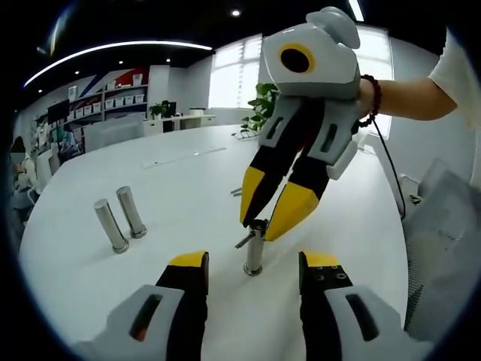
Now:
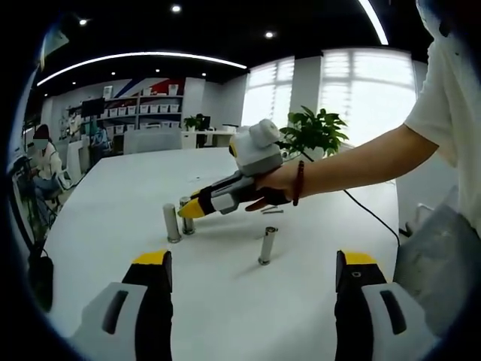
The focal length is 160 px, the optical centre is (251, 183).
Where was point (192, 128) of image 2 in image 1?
[158, 116]
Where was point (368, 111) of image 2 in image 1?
hidden
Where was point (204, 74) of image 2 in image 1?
[168, 60]
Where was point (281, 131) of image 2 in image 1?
[249, 103]
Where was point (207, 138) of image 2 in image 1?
[175, 124]
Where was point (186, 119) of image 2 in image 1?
[152, 108]
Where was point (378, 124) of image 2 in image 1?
hidden
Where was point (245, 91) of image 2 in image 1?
[211, 72]
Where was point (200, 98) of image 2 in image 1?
[165, 85]
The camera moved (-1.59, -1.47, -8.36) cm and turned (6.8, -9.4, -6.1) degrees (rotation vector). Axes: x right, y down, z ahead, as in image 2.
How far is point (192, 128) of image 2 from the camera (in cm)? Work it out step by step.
Same point in image 1: (158, 116)
Lens distortion: too large to triangulate
Estimated depth ≈ 317.0 cm
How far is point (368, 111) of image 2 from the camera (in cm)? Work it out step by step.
Same point in image 1: hidden, so can't triangulate
Estimated depth ≈ 173.1 cm
